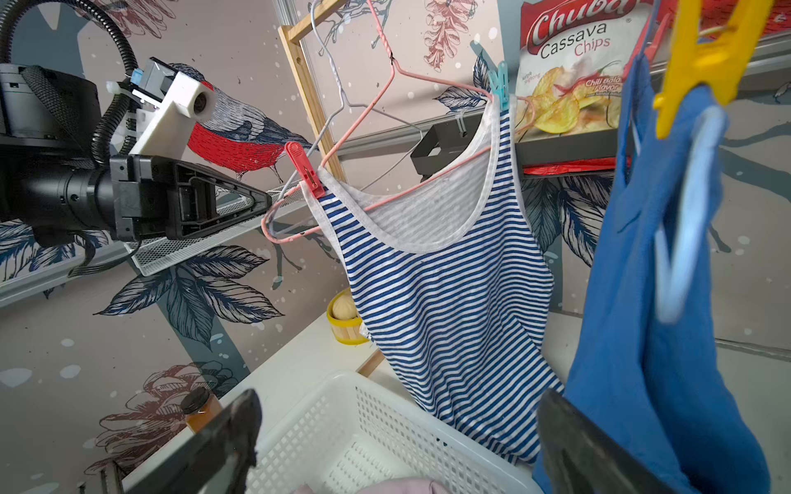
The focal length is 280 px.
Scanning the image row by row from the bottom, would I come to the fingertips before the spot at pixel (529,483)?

No.

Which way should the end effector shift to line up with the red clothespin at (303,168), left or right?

Left!

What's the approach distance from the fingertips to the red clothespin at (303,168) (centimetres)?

23.8 centimetres from the fingertips.

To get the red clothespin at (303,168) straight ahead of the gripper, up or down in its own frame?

It's up in the gripper's frame.

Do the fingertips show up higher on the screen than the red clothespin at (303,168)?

No.

